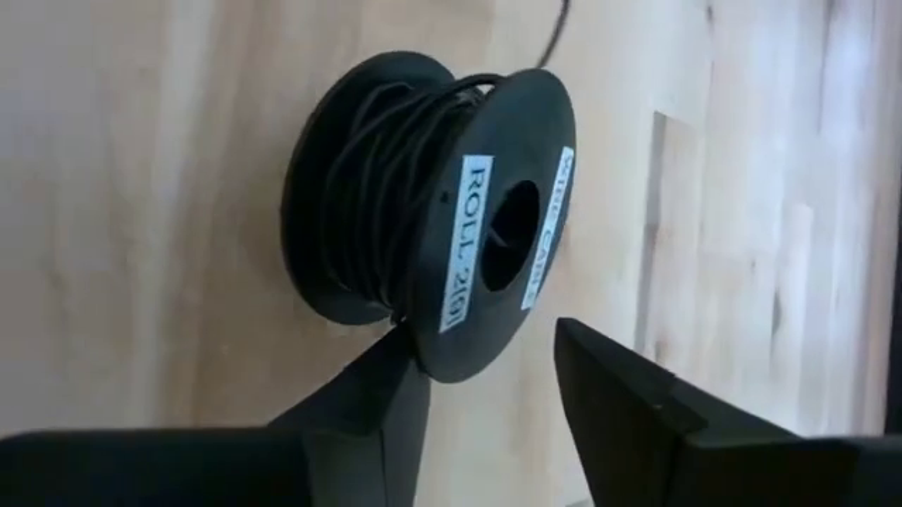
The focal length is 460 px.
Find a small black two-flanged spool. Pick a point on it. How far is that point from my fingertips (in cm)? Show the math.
Where the fingertips would meet: pixel (497, 333), depth ≈ 10.9 cm
Small black two-flanged spool: pixel (386, 211), depth ≈ 8.9 cm
Forward = object depth − fingertip depth = 8.9 − 10.9 = -2.0 cm
Right of the fingertips ≈ -2.3 cm
Down from the fingertips ≈ -2.7 cm
Straight-line distance = √(forward² + right² + down²) = √((-2.0)² + (-2.3)² + (-2.7)²) = 4.1 cm
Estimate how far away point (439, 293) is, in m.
0.083
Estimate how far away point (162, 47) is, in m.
0.100
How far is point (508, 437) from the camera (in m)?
0.157
